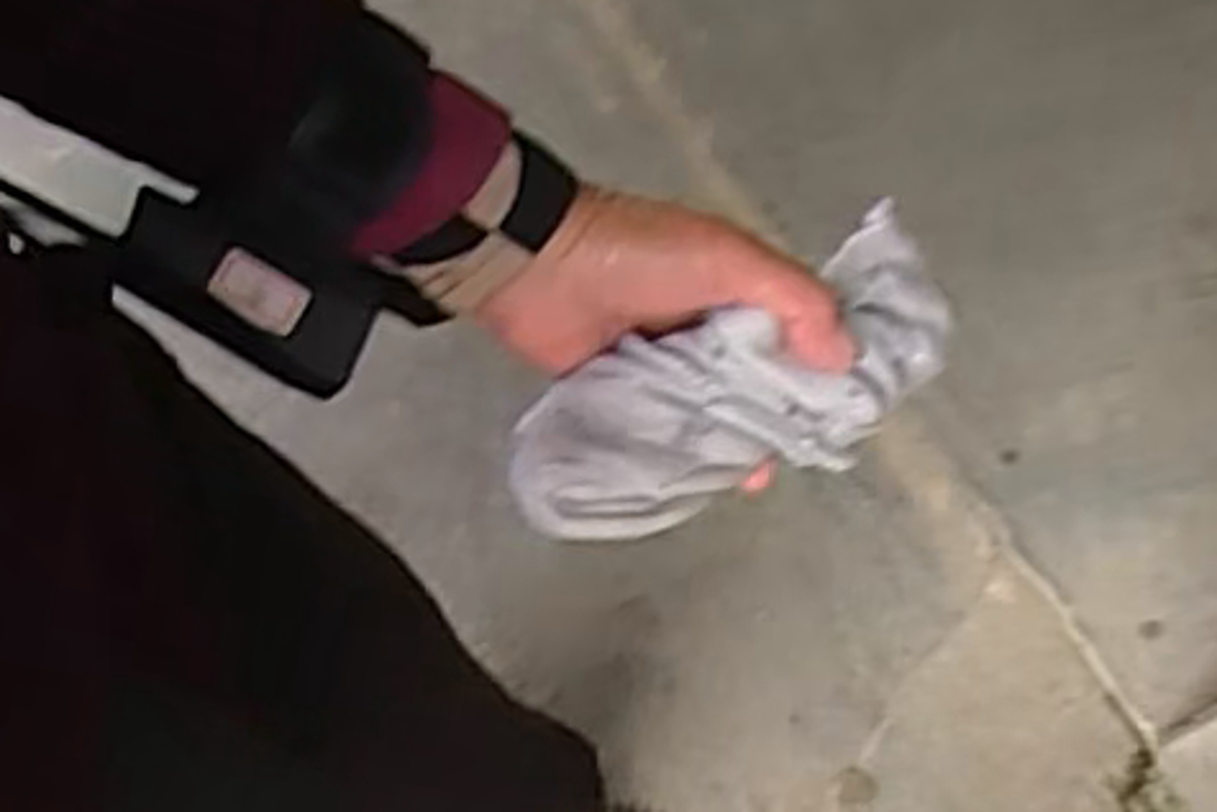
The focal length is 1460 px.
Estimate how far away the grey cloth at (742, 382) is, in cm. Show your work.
Edges: (524, 518), (943, 292)
Real size: about 15.5 cm
Size in pixels = sqrt((943 - 524)^2 + (518 - 292)^2) = 476 px
Distance from the camera = focal length * real size / size in pixels = 1460 * 15.5 / 476 = 47.5 cm
